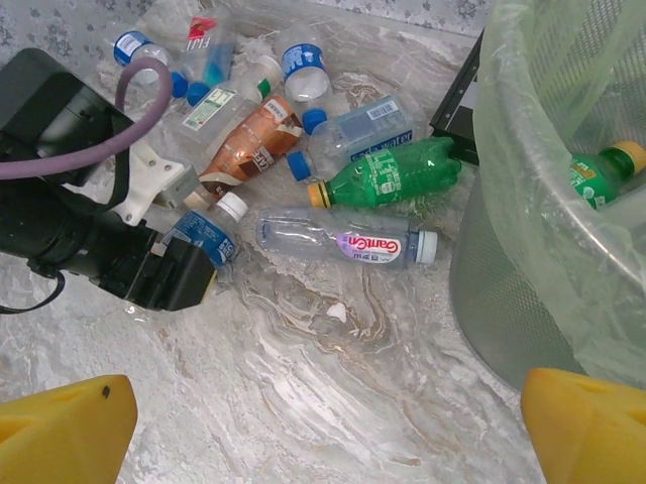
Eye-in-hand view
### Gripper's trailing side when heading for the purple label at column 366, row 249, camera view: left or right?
left

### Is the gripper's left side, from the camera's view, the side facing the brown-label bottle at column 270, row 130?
yes

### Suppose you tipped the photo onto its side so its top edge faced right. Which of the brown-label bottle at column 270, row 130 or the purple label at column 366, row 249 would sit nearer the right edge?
the brown-label bottle

